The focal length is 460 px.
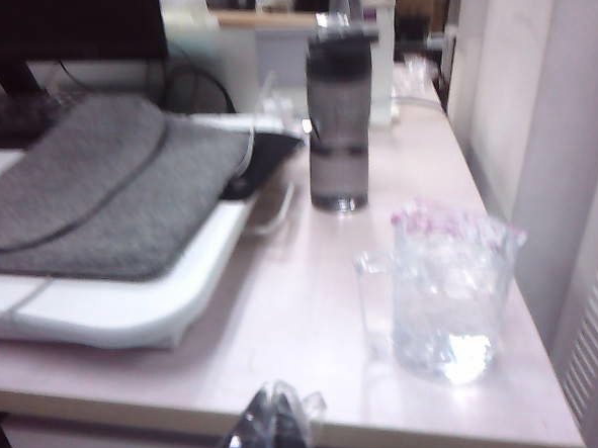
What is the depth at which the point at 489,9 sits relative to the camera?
0.71 metres

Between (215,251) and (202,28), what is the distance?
53.9 cm

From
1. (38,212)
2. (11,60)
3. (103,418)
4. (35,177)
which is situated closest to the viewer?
(103,418)

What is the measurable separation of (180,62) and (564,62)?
0.59m

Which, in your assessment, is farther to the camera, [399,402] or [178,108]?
[178,108]

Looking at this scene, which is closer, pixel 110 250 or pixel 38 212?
pixel 110 250

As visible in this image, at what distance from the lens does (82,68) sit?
79.3 centimetres

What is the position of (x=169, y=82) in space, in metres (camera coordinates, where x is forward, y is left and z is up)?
(0.753, 0.210, 0.230)

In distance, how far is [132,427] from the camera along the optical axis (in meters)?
0.33

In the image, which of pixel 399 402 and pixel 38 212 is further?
pixel 38 212

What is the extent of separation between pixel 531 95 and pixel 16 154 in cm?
61.5

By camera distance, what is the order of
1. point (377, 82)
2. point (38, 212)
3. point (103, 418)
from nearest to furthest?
point (103, 418) < point (38, 212) < point (377, 82)

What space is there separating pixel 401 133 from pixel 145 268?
56.6cm

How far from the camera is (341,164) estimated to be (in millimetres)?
513

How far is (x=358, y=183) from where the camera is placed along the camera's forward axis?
532 millimetres

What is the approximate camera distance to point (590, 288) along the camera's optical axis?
1.542ft

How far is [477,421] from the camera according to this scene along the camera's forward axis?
0.941ft

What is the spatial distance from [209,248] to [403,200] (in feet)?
0.92

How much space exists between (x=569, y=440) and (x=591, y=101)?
13.47 inches

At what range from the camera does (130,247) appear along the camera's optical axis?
0.34 meters

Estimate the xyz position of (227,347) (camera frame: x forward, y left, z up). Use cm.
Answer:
(35.5, 5.5, -9.5)

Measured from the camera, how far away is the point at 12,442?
0.34 m

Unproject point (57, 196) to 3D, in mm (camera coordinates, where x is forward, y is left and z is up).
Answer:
(424, 219, 25)
